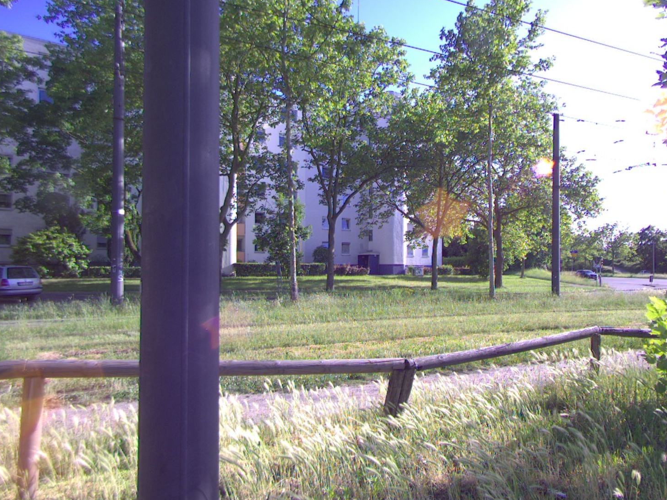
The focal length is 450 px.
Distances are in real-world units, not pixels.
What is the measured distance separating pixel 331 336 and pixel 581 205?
29542 millimetres

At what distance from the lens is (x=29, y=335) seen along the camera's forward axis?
27.7 ft

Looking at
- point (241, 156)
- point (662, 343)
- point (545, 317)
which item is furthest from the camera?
point (241, 156)

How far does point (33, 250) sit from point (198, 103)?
3746 cm

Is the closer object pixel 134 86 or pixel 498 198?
pixel 134 86

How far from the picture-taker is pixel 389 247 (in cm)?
5139

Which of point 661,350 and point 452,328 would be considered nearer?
point 661,350

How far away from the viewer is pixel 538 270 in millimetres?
57705

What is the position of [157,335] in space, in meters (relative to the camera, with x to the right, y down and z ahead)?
(-3.05, 1.44, 8.02)

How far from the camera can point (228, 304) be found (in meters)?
11.8

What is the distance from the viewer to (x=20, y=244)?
32.7m

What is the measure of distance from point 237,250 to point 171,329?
123 feet

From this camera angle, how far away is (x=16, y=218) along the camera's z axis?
1451 inches

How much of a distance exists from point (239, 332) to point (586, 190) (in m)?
30.2

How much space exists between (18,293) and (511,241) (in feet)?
119

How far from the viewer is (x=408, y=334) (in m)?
8.65

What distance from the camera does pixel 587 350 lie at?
23.9 feet

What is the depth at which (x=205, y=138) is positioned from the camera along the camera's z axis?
2.01 meters

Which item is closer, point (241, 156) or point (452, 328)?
point (452, 328)

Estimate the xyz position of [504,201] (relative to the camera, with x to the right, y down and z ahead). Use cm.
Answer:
(1355, -363, 3495)

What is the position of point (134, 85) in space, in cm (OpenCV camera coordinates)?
(-81, -65, 193)

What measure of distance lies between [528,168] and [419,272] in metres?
21.8

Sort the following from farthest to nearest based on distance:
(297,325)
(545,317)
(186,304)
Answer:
(186,304) → (545,317) → (297,325)
